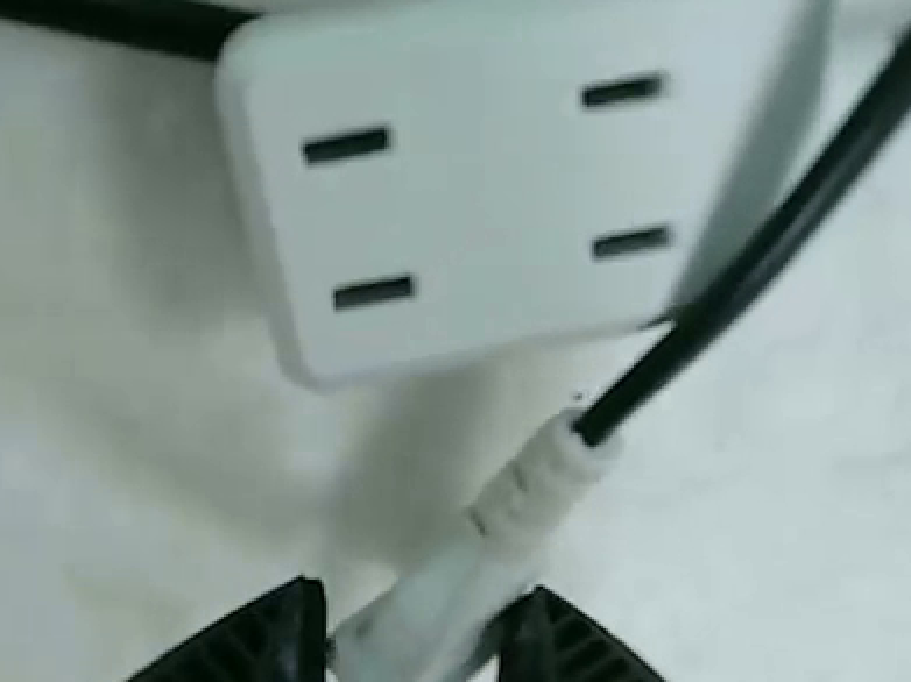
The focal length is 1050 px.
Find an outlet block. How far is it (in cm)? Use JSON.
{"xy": [525, 152], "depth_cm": 8.8}
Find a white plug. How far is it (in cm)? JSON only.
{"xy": [448, 601], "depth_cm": 12.1}
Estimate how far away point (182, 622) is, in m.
0.138
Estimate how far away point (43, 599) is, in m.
0.137
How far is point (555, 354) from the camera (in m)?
0.118
